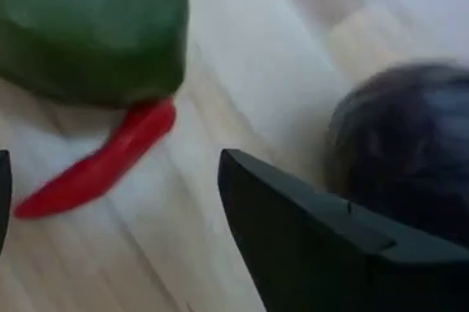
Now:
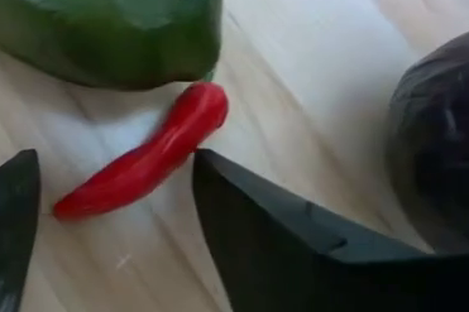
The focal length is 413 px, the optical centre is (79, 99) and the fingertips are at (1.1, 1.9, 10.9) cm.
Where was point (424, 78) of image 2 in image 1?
[355, 105]
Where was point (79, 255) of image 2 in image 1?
[46, 250]
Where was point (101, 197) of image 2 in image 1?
[62, 197]
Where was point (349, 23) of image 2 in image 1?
[295, 56]
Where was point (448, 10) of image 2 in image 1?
[375, 49]
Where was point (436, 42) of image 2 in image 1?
[366, 75]
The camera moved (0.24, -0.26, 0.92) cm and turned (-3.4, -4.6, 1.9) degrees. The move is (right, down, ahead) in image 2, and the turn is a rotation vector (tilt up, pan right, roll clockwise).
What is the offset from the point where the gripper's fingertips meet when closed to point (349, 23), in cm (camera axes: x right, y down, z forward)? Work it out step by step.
Same point in image 1: (295, 56)
Lens distortion: small, but the parallax is too slight for a reliable depth
Depth ≈ 12.7 cm
Right of the camera = (x − centre x) × depth / focal length = (349 − 79) × 12.7 / 413 = 8.3 cm
Down from the camera = (y − centre y) × depth / focal length = (23 − 99) × 12.7 / 413 = -2.3 cm
Offset = (right, down, depth) − fingertips = (8.3, -2.3, 12.7) − (1.1, 1.9, 10.9) = (7.2, -4.2, 1.8) cm
Is that point where the fingertips would close? no
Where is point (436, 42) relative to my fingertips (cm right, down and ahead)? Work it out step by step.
Same point in image 1: (366, 75)
Lens distortion: small
Without the rotation = (366, 75) rotated by (3.4, 4.6, -1.9) degrees = (419, 37)
Shift in x = 419 − 436 = -17 px
Pixels from centre = 419 − 79 = 340 px
Depth = (focal length × move right − pixels from centre × move ahead) / shift = (413 × 0.24 − 340 × 0.92) / (-17) = (99.12 − 312.8) / (-17) = -213.68 / (-17) = 12.6 cm
Right of the camera ≈ 11.1 cm
Down from the camera ≈ -1.8 cm
Offset = (right, down, depth) − fingertips = (11.1, -1.8, 12.6) − (1.1, 1.9, 10.9) = (10.0, -3.7, 1.7) cm
Is that point where the fingertips would close? no
